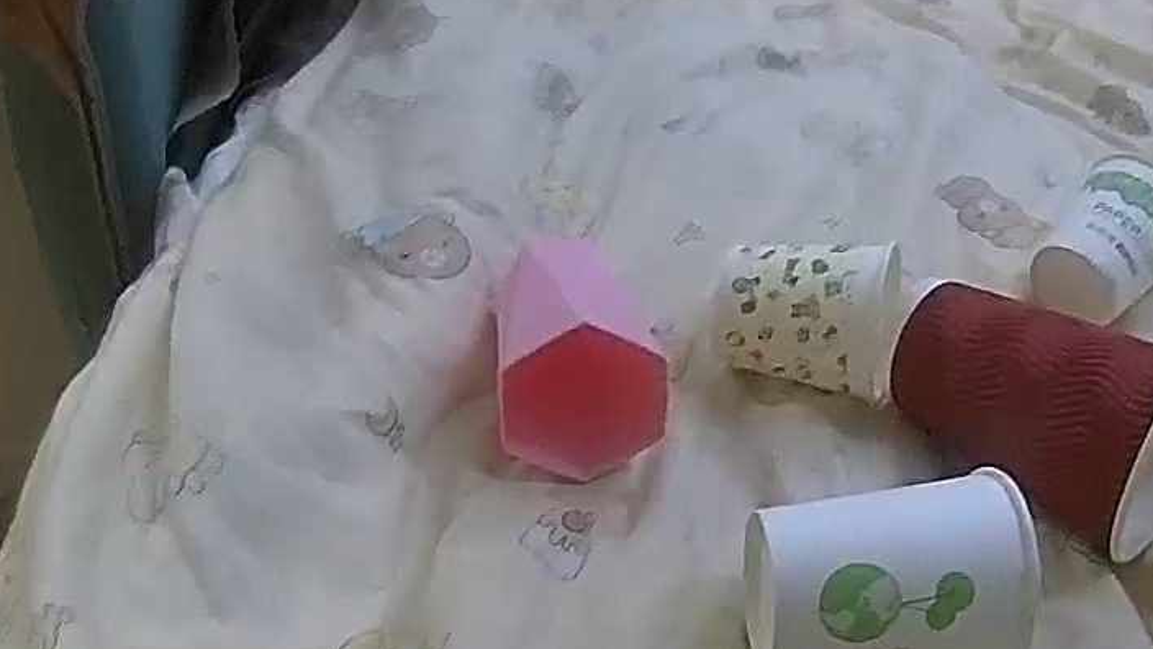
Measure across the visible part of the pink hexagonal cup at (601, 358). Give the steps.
True span ≈ 5.9 cm
Edges: (499, 360), (664, 358)
Span in pixels = sqrt((664 - 499)^2 + (360 - 358)^2) = 165 px
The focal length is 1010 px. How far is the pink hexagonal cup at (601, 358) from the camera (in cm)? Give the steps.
Depth = focal length * true span / span in pixels = 1010 * 5.9 / 165 = 36.1 cm
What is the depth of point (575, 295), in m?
0.37
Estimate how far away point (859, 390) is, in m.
0.41
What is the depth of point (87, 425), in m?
0.31
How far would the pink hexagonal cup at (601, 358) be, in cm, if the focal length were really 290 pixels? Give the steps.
Depth = focal length * true span / span in pixels = 290 * 5.9 / 165 = 10.4 cm
